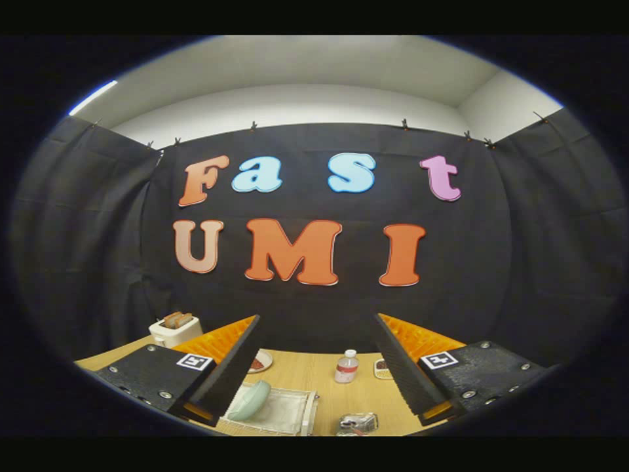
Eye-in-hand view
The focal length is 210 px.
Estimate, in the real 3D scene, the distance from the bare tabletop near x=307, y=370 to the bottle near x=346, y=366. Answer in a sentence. The 3D distance between the bare tabletop near x=307, y=370 and the bottle near x=346, y=366 comes to 22.5 centimeters.
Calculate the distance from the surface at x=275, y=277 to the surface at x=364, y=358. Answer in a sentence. The surface at x=275, y=277 and the surface at x=364, y=358 sit about 50.7 centimeters from each other.
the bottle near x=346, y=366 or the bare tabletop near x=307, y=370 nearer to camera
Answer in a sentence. Between the bottle near x=346, y=366 and the bare tabletop near x=307, y=370, the lens is nearest to the bottle.
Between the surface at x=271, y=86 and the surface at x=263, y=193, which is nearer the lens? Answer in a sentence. Depth-wise, of the surface at x=263, y=193 and the surface at x=271, y=86, the nearer is the surface at x=263, y=193.
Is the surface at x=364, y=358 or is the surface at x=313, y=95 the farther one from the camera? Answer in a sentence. Of the surface at x=364, y=358 and the surface at x=313, y=95, the one sitting further away is the surface at x=313, y=95.
